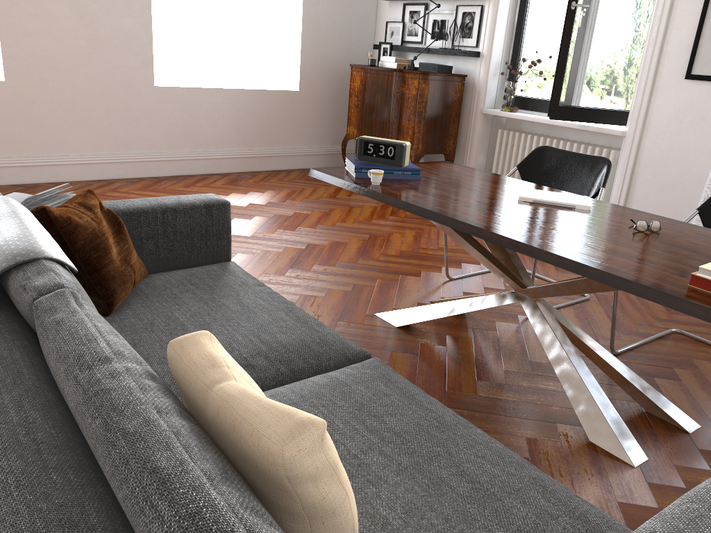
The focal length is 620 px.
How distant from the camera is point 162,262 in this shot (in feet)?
9.07

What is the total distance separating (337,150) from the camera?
7.44 meters

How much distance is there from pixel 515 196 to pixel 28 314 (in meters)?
2.19

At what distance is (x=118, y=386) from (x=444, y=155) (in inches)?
225

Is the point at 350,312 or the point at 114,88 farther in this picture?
the point at 114,88

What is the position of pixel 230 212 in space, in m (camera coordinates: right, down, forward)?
(-0.59, -0.32, 2.90)

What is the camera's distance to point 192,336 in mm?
1219

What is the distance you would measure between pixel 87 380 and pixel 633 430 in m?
2.16

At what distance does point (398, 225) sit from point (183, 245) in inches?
105

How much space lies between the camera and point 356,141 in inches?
124

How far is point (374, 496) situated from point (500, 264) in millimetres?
1682

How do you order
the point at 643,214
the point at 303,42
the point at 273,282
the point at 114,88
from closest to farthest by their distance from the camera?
the point at 643,214
the point at 273,282
the point at 114,88
the point at 303,42

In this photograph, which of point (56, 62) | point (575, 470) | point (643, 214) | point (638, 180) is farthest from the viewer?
point (56, 62)

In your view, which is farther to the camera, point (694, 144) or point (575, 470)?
point (694, 144)

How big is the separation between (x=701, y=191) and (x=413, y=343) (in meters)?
2.92

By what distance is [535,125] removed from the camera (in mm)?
6112

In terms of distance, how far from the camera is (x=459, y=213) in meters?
2.54

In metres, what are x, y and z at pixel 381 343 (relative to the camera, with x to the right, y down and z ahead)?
(0.13, 0.31, 3.05)

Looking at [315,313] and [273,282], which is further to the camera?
[273,282]

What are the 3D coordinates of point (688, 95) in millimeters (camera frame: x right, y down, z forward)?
(2469, -1369, 4565)

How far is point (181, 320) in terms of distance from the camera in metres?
2.22

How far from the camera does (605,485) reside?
7.02ft

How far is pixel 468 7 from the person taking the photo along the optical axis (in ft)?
19.8
